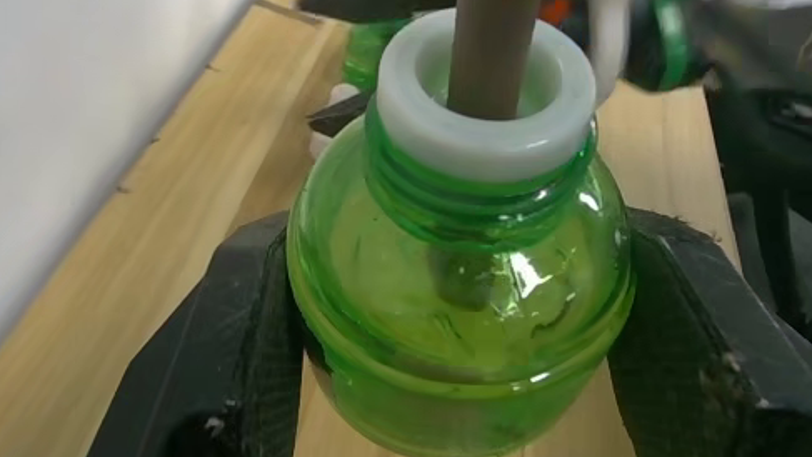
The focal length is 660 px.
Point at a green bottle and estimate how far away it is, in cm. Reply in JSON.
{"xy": [459, 269], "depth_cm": 6.8}
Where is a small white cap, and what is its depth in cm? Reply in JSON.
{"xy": [492, 152], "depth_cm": 6.0}
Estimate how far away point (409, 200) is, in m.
0.066
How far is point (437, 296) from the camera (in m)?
0.068
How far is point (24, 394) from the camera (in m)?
0.222
